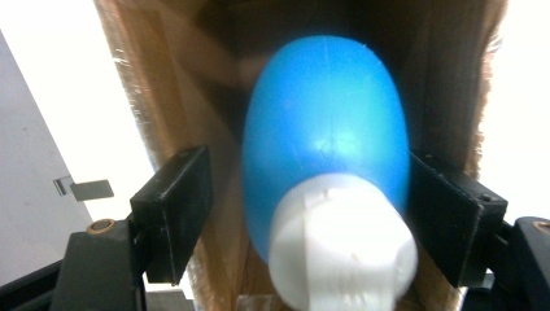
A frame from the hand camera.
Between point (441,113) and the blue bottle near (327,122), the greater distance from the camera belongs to point (441,113).
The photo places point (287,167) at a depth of 7.1 centimeters.
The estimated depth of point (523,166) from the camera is 25.2 centimeters.
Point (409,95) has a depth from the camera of 12.2 centimeters.
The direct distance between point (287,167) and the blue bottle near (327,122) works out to 1.5 centimeters.
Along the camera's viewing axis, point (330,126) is 7.0 centimeters out.
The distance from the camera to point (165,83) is 9.2 centimeters.
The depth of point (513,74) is 22.5 centimeters.
